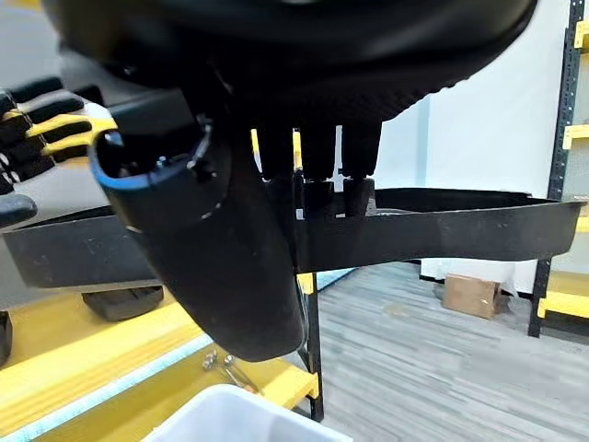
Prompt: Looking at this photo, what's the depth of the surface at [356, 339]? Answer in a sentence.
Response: The range from the camera to the surface at [356, 339] is 145.6 centimeters.

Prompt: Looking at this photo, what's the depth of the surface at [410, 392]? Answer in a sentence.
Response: The range from the camera to the surface at [410, 392] is 109.2 centimeters.

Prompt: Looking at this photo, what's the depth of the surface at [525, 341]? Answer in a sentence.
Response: The range from the camera to the surface at [525, 341] is 132.4 centimeters.

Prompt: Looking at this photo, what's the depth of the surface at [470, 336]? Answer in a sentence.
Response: The range from the camera to the surface at [470, 336] is 140.1 centimeters.

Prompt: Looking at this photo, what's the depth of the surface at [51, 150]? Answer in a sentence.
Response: The range from the camera to the surface at [51, 150] is 28.1 centimeters.

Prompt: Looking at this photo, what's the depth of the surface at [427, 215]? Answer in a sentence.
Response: The range from the camera to the surface at [427, 215] is 9.8 centimeters.

